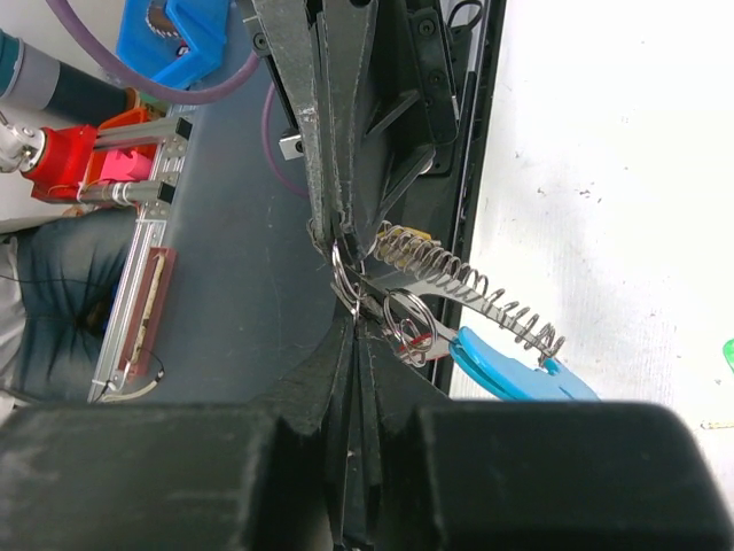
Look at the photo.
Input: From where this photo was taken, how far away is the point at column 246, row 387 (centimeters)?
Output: I'd say 59.7 centimeters.
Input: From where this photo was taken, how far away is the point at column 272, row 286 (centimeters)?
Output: I'd say 61.8 centimeters.
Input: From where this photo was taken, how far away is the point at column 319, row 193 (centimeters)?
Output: I'd say 13.2 centimeters.
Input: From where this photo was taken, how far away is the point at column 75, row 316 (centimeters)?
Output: I'd say 98.6 centimeters.
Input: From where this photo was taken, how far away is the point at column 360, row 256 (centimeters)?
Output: I'd say 13.4 centimeters.
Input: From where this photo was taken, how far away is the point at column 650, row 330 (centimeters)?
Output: I'd say 39.4 centimeters.
